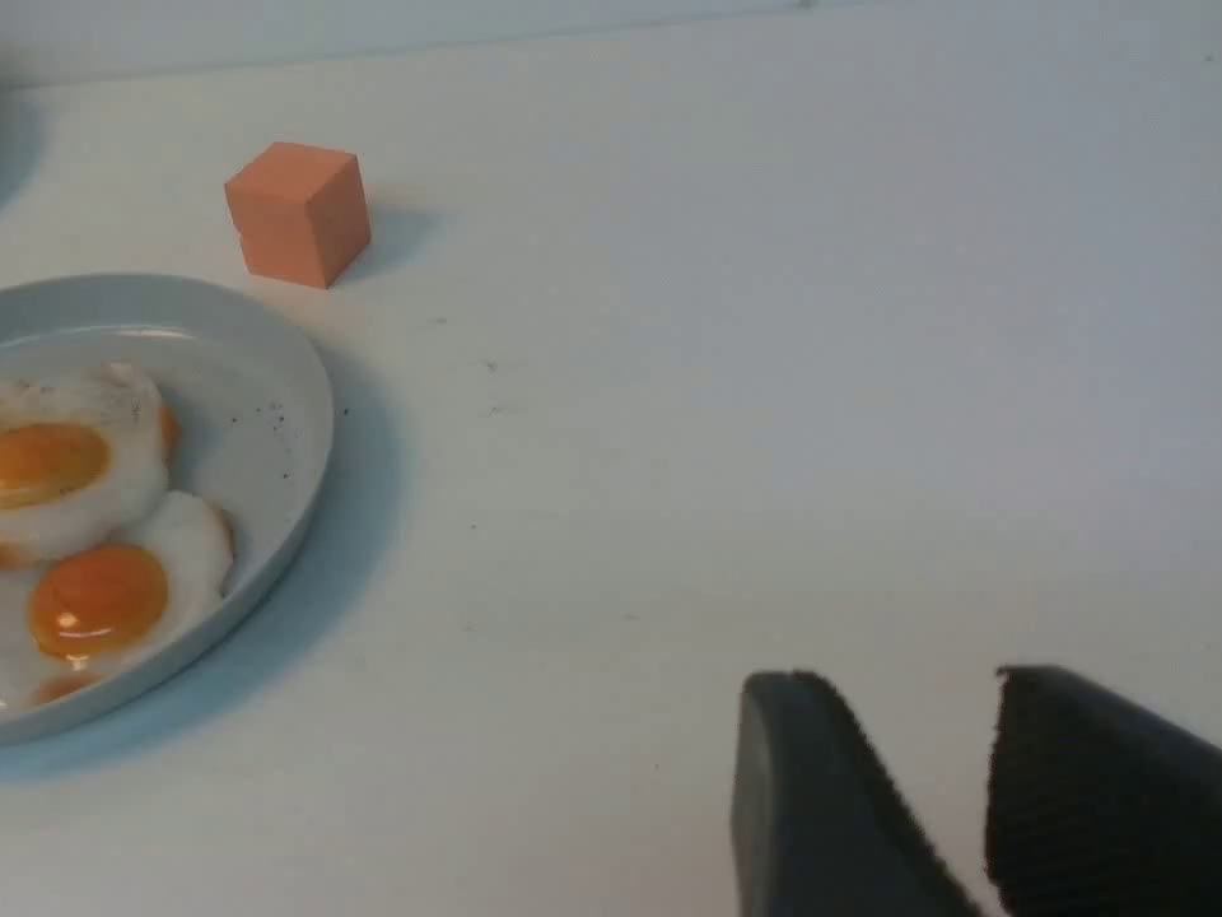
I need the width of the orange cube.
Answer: 48 millimeters
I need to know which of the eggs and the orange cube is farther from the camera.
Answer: the orange cube
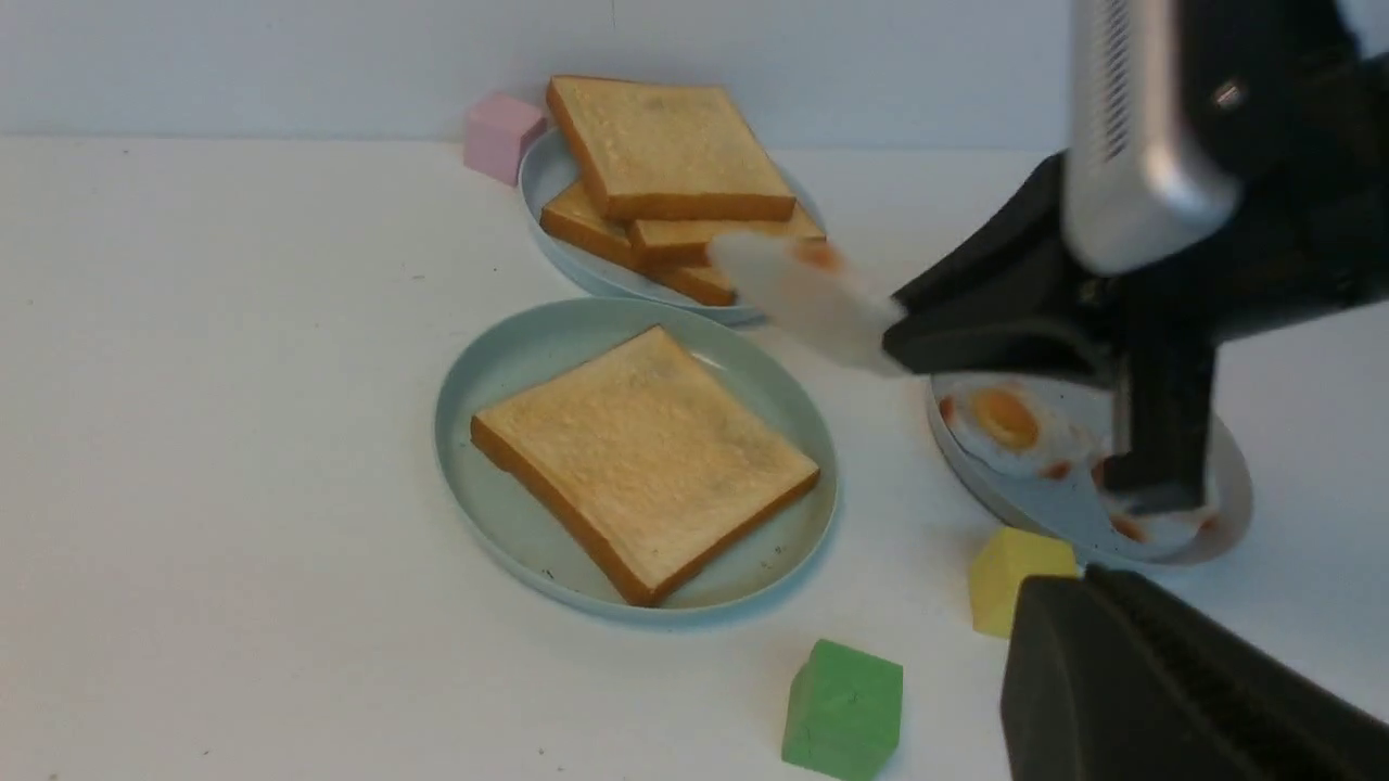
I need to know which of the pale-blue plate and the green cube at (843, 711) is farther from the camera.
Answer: the pale-blue plate
